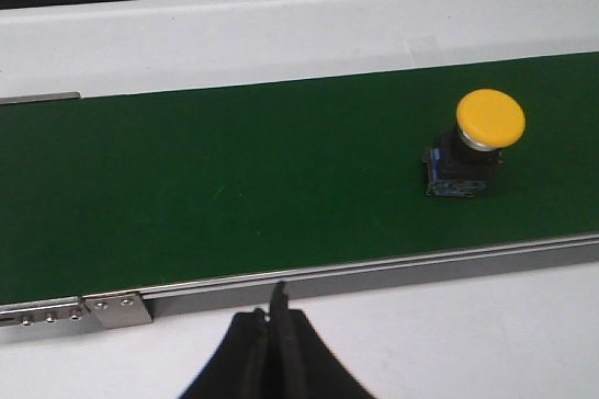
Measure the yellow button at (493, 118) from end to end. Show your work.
Physical size ≈ 3.7 cm
Edges: (458, 118), (524, 118)
Apparent size = 524 - 458 = 66 px
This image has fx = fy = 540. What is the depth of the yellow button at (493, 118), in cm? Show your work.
Depth = focal length · physical size / apparent size = 540 · 3.7 / 66 = 30.3 cm
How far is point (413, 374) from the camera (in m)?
0.386
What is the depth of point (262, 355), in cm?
10.3
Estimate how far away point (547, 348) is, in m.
0.397
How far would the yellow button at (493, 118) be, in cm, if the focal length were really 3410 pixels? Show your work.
Depth = focal length · physical size / apparent size = 3410 · 3.7 / 66 = 191.2 cm
